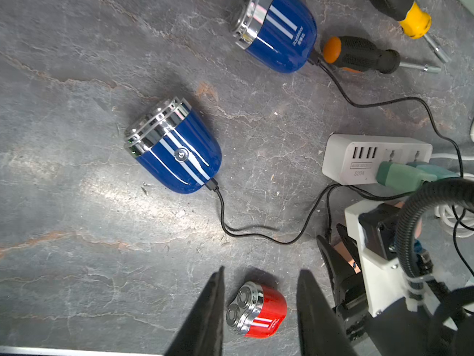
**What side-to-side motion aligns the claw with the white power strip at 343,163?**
I'd say 9.4 centimetres right.

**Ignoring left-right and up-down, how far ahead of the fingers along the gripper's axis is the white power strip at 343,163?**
Approx. 16.8 centimetres.

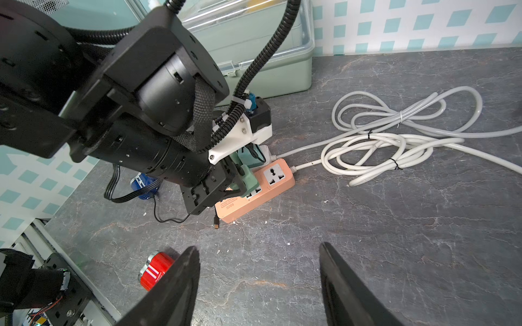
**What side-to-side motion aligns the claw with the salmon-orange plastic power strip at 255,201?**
I'd say 0.5 centimetres left.

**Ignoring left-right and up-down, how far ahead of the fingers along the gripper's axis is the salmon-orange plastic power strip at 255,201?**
Approx. 20.9 centimetres.

